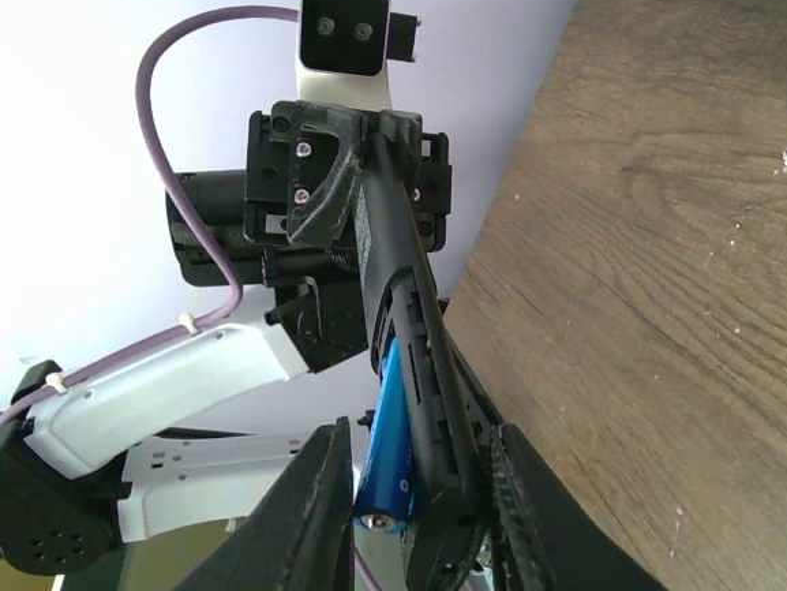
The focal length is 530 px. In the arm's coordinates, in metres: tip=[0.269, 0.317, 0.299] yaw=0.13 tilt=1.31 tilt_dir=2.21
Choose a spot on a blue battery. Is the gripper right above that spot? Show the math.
Blue battery: pixel (383, 501)
Where the gripper would land: (442, 455)
Gap right in the picture ≈ 0.021 m (measured in the arm's xy plane; from this camera angle, the point appears left of the landing spot)
Gap up in the picture ≈ -0.012 m
Picture right, in the arm's axes = (cos(yaw), sin(yaw)) = (cos(0.13), sin(0.13)) = (0.992, 0.130)
Picture up, in the arm's axes = (-sin(yaw), cos(yaw)) = (-0.130, 0.992)
Move = gap right × picture right + gap up × picture up = 0.021 × (0.992, 0.130) + (-0.012) × (-0.130, 0.992) = (0.022, -0.009) m
Goal = tip + move = (0.269, 0.317) + (0.022, -0.009) = (0.291, 0.308) m
Length of the move = √(0.022² + (-0.009)²) = 0.024 m
Lined up (within 0.02 m)? 0.024 ≥ 0.02, so no
